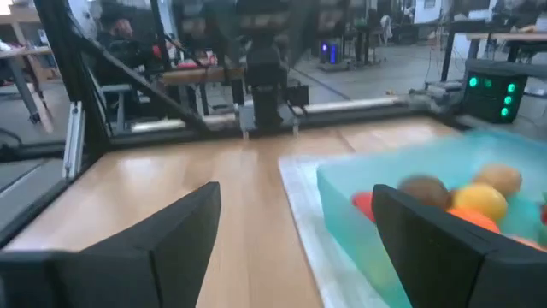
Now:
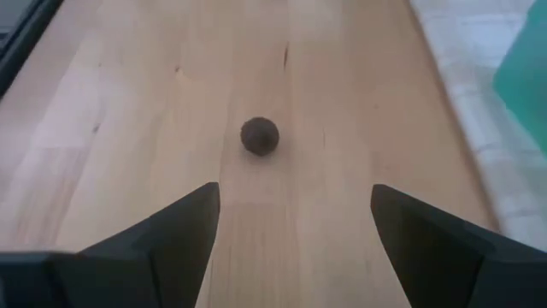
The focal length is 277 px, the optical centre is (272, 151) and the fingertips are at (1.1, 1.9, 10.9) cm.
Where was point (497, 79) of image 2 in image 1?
[325, 222]
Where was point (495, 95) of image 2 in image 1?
[326, 230]
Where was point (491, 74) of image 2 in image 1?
[322, 219]
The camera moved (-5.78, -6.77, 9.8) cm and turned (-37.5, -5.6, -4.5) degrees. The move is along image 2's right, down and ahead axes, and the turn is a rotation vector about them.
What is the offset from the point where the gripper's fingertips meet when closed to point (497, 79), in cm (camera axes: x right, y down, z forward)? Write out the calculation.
In image 1: (325, 222)
Lens distortion: small
Corrected for the turn = (325, 222) rotated by (37.5, 5.6, 4.5) degrees = (359, 38)
Shift in x = 359 - 497 = -138 px
Pixels from centre = 359 - 272 = 87 px
Depth = (focal length * move right - pixels from centre * move ahead) / shift = (277 * (-5.78) - 87 * 9.8) / (-138) = (-1601.06 - 852.6) / (-138) = -2453.66 / (-138) = 17.8 cm
Right of the camera: about 14.7 cm
Down from the camera: about -4.6 cm
From the fingertips = (right, down, depth) - fingertips = (14.7, -4.6, 17.8) - (1.1, 1.9, 10.9) = (13.6, -6.5, 6.9) cm
Would closing now pinch that exact spot? no
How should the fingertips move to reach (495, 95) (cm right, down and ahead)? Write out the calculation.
In image 1: (326, 230)
Lens distortion: small
Corrected for the turn = (326, 230) rotated by (37.5, 5.6, 4.5) degrees = (359, 47)
Shift in x = 359 - 495 = -136 px
Pixels from centre = 359 - 272 = 87 px
Depth = (focal length * move right - pixels from centre * move ahead) / shift = (277 * (-5.78) - 87 * 9.8) / (-136) = (-1601.06 - 852.6) / (-136) = -2453.66 / (-136) = 18.0 cm
Right of the camera: about 14.7 cm
Down from the camera: about -3.7 cm
From the fingertips = (right, down, depth) - fingertips = (14.7, -3.7, 18.0) - (1.1, 1.9, 10.9) = (13.6, -5.6, 7.1) cm
Would closing now pinch that exact spot? no
